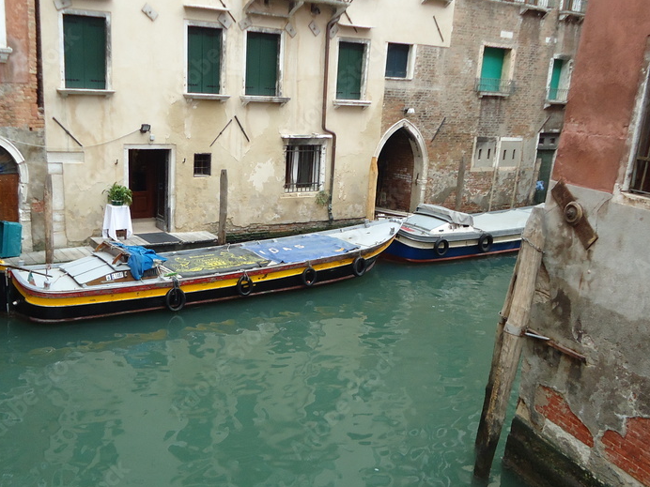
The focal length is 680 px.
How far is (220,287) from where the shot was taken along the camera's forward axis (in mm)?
11272

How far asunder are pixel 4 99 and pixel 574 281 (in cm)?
966

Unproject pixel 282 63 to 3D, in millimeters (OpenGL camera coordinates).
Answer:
(-891, 3678, -14149)

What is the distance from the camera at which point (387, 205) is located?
60.0ft

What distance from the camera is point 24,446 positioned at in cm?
697

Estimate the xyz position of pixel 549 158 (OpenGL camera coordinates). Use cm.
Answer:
(630, 240, -2005)

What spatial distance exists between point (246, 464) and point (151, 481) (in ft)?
3.29

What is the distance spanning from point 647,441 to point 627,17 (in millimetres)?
3244

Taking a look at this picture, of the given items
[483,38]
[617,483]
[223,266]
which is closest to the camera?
[617,483]

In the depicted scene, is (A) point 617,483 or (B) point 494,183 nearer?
(A) point 617,483

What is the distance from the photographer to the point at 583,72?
19.1 ft

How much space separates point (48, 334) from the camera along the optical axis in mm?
9743

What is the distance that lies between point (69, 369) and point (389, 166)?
11.1 m

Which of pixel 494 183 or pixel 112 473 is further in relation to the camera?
pixel 494 183

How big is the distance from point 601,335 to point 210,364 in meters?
5.35

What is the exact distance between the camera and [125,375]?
8.77m

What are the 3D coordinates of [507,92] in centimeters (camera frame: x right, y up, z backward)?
(458, 380, -1789)

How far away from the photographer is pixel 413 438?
303 inches

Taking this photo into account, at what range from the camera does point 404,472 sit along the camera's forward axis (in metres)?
7.05

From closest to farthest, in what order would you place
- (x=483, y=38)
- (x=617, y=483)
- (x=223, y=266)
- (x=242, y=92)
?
(x=617, y=483) → (x=223, y=266) → (x=242, y=92) → (x=483, y=38)

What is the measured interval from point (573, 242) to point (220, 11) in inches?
369

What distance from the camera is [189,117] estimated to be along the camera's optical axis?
13.3m
